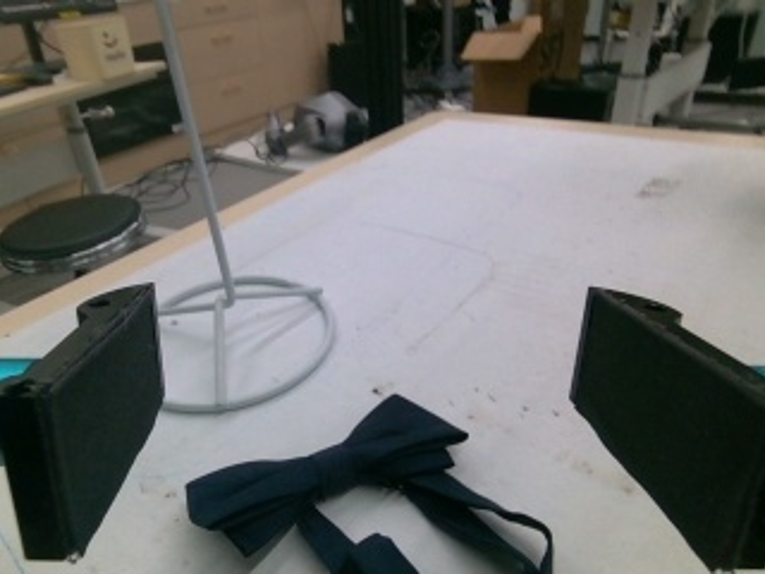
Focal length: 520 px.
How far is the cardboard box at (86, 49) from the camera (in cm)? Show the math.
True span ≈ 17.4 cm
Edge pixels: (64, 54), (128, 41)
Span in the image = √((128 - 64)² + (54 - 41)²) = 65 px
Distance = focal length × true span / span in the image = 520 × 17.4 / 65 = 139.2 cm
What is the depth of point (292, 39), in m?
3.111
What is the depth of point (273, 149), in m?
2.580
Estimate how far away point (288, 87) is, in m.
3.192
